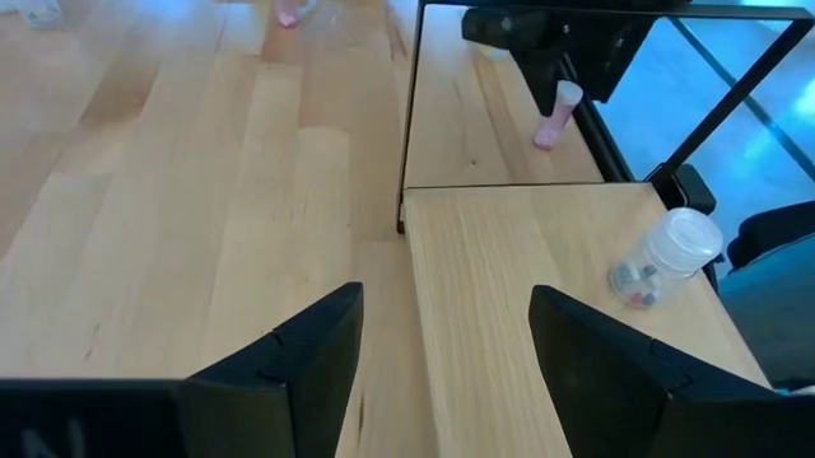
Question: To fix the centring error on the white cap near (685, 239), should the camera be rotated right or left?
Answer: Right.

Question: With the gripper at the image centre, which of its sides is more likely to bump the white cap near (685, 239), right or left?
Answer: Right.

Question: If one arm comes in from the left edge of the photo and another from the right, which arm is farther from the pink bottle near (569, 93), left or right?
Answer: Left.

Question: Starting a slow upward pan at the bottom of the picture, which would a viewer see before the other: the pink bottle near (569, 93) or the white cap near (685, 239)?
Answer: The white cap.

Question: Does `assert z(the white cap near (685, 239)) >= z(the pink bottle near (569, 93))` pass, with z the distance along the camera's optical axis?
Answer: No.

